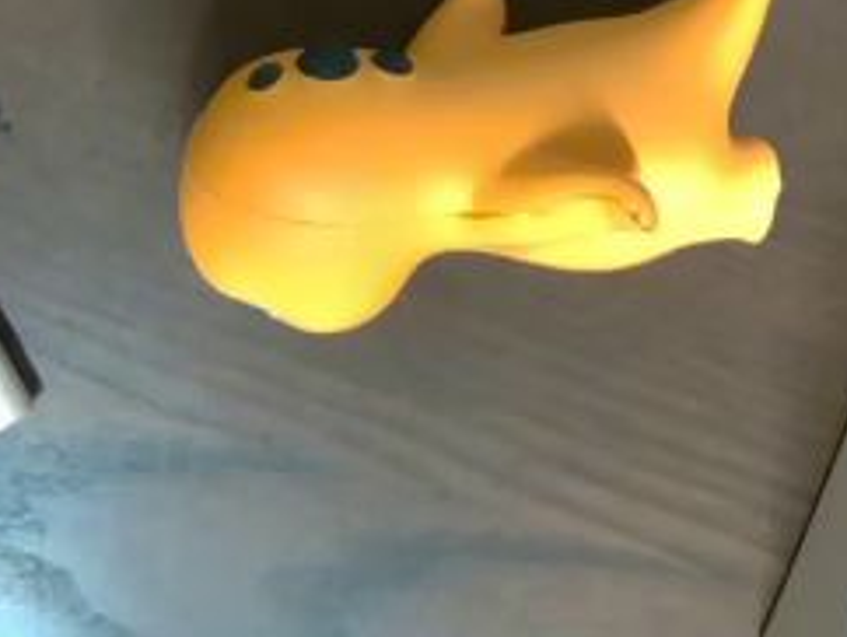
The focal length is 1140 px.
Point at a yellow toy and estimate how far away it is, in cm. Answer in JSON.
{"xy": [533, 148], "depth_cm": 24.8}
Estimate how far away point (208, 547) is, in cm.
30.0
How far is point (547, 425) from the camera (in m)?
0.312
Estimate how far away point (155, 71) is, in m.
0.306
